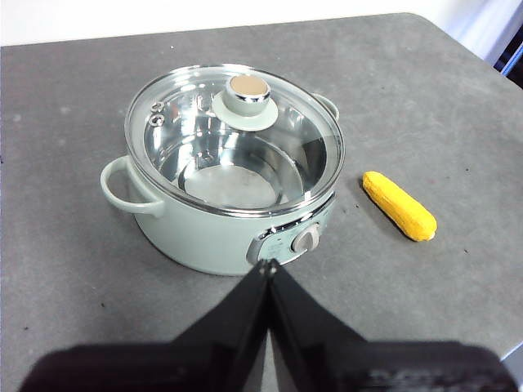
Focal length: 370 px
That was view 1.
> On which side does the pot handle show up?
left
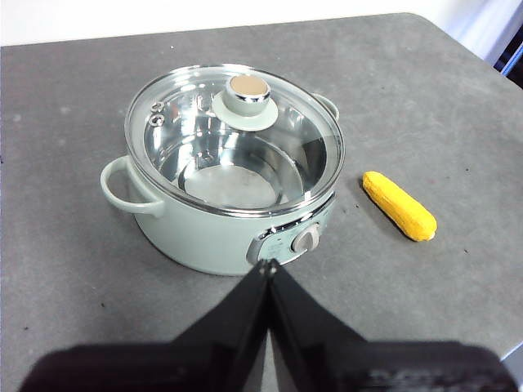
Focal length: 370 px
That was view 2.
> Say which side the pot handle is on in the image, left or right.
left
